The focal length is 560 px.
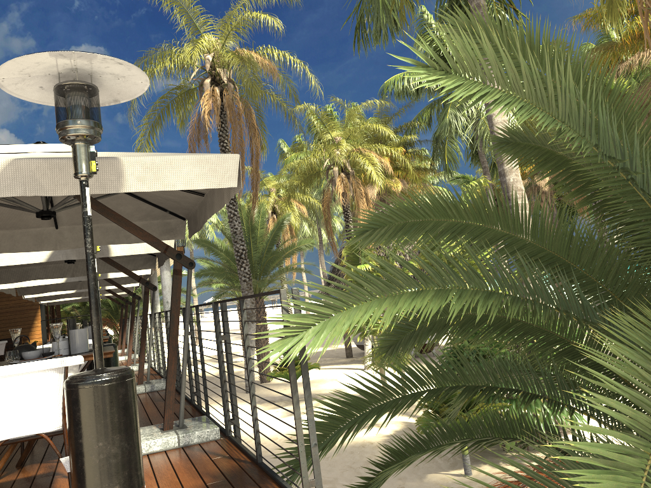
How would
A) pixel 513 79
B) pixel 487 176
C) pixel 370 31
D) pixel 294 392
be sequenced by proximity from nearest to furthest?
pixel 513 79
pixel 294 392
pixel 370 31
pixel 487 176

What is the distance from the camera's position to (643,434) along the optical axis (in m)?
1.36

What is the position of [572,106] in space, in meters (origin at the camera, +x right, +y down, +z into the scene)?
(1.08, -0.56, 2.47)

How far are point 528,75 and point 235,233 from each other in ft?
52.5

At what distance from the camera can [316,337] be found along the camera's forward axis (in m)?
2.51

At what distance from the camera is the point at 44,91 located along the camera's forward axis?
2890mm

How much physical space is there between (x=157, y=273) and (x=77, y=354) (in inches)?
971

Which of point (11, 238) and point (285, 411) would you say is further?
point (285, 411)

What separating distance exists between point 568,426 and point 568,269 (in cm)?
226

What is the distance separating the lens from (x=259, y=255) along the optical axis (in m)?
19.5

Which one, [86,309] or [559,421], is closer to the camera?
[559,421]

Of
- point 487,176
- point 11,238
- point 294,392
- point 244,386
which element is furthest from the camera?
point 487,176

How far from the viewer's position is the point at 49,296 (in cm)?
1424

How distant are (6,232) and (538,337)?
4.56m

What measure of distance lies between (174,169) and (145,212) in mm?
2201

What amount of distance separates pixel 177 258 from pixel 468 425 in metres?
2.45

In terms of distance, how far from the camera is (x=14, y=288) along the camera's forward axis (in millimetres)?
10821

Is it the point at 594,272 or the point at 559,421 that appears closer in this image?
the point at 594,272

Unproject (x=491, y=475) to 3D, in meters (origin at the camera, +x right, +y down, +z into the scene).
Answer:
(0.62, 0.91, 2.10)

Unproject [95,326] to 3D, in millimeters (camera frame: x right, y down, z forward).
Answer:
(-1079, 436, 2638)

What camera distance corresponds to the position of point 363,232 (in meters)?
4.06

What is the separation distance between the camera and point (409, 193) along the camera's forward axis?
12.5 ft

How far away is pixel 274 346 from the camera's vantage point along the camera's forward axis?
2.53 m
